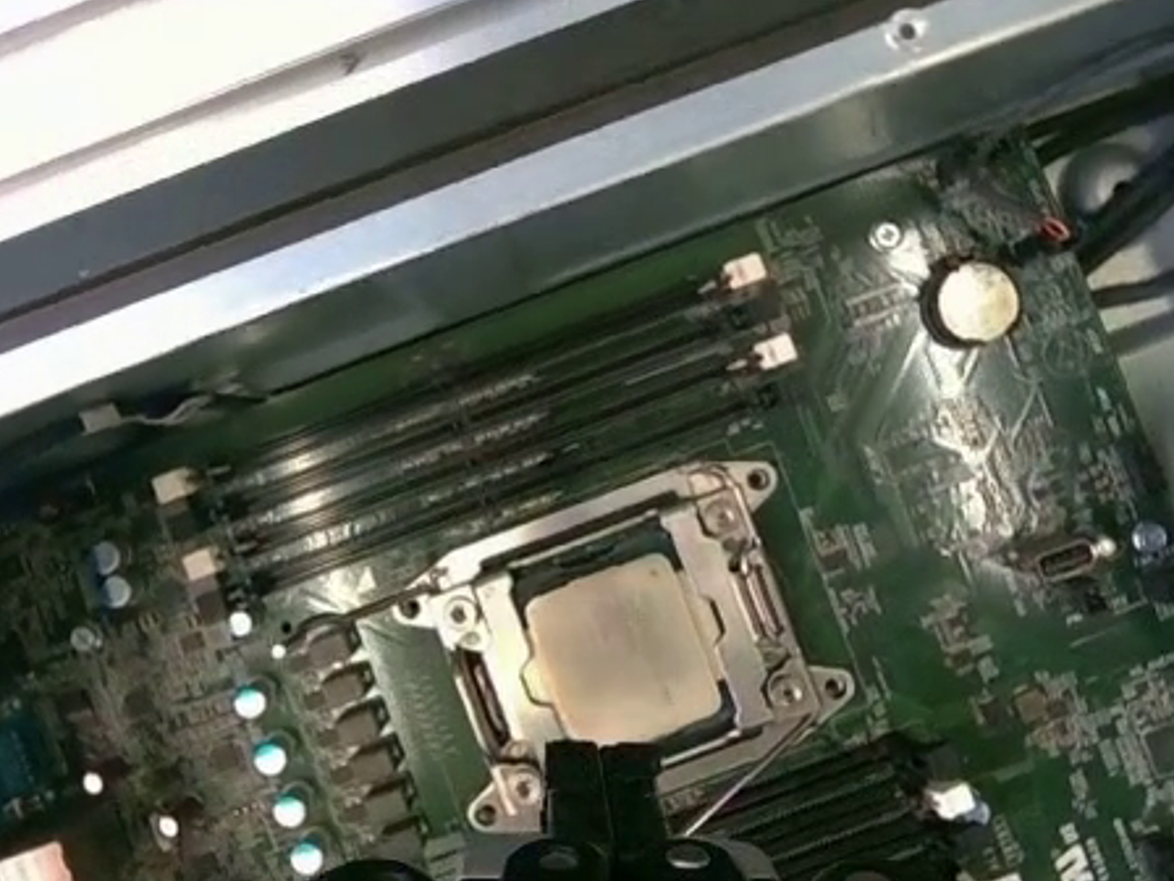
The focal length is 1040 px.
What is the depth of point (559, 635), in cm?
25.5
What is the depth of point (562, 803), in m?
0.134
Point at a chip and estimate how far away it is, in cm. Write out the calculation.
Location: (617, 654)
Edge pixels: (540, 684), (714, 625)
Span in pixels = sqrt((714 - 540)^2 + (684 - 625)^2) = 184 px
Real span: about 4.5 cm
Depth = focal length * real span / span in pixels = 1040 * 4.5 / 184 = 25.4 cm
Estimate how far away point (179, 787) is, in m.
0.265
